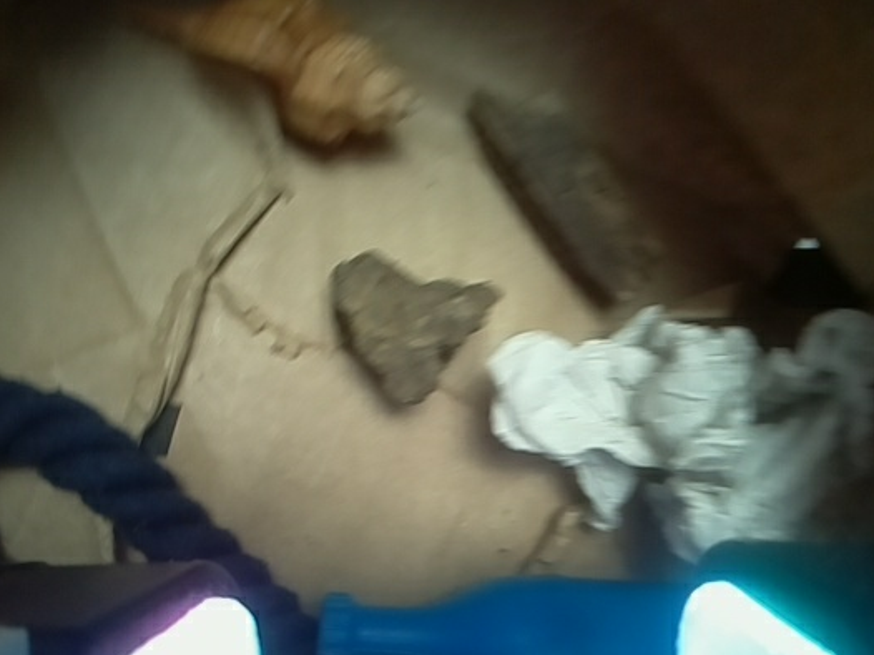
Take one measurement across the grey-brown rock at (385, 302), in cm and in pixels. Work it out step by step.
True size ≈ 3.4 cm
Edge pixels: (335, 266), (453, 353)
Apparent size = √((453 − 335)² + (353 − 266)²) = 147 px
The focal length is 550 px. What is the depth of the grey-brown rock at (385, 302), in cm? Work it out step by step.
Distance = focal length × true size ÷ apparent size = 550 × 3.4 ÷ 147 = 12.7 cm
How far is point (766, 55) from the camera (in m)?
0.10
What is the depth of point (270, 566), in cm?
13.7
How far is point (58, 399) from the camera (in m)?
0.11
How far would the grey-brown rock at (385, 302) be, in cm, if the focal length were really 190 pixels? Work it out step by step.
Distance = focal length × true size ÷ apparent size = 190 × 3.4 ÷ 147 = 4.4 cm
